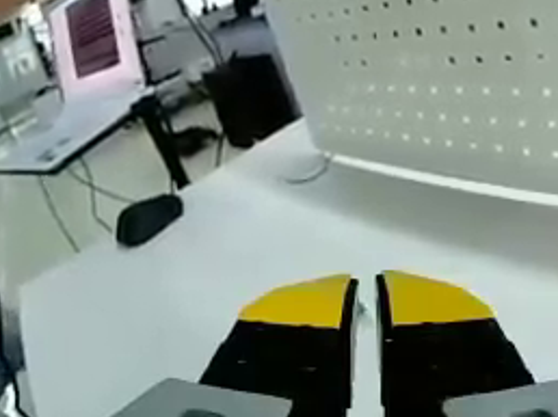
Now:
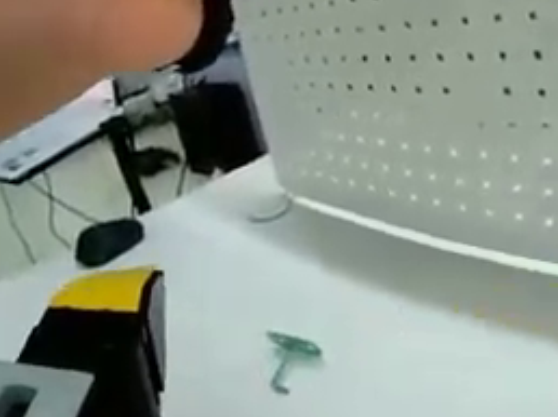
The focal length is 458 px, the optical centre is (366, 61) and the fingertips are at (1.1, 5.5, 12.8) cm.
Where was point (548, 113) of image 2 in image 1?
out of view
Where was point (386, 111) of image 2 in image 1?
[413, 56]
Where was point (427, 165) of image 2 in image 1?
[459, 108]
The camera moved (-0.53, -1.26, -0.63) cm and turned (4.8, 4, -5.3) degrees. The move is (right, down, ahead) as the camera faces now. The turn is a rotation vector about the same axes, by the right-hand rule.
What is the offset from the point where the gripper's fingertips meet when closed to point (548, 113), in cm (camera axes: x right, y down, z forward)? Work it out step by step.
Match in image 1: out of view, so can't triangulate
Depth by eye: about 28.9 cm
Right of the camera: about 12.2 cm
Down from the camera: about 3.5 cm
From the fingertips = (right, down, depth) - fingertips = (12.2, 3.5, 28.9) - (1.1, 5.5, 12.8) = (11.1, -2.0, 16.1) cm
Between the fingers? no
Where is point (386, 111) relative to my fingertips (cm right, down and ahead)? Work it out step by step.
Match in image 1: (413, 56)
Lens distortion: small
With the camera's turn undone = (413, 56) rotated by (-4.8, -4, 5.3) degrees = (379, 97)
Disparity in y = 97 - 111 = -14 px
Pixels from centre = 97 - 61 = 36 px
Depth = (focal length * move down - pixels from centre * move ahead) / disparity = (458 * (-1.26) - 36 * (-0.63)) / (-14) = (-577.08 - (-22.68)) / (-14) = -554.4 / (-14) = 39.6 cm
Right of the camera = (x - centre x) * depth / focal length = (386 - 366) * 39.6 / 458 = 1.7 cm
Down from the camera = (y - centre y) * depth / focal length = (111 - 61) * 39.6 / 458 = 4.3 cm
From the fingertips = (right, down, depth) - fingertips = (1.7, 4.3, 39.6) - (1.1, 5.5, 12.8) = (0.6, -1.2, 26.8) cm
Between the fingers? no
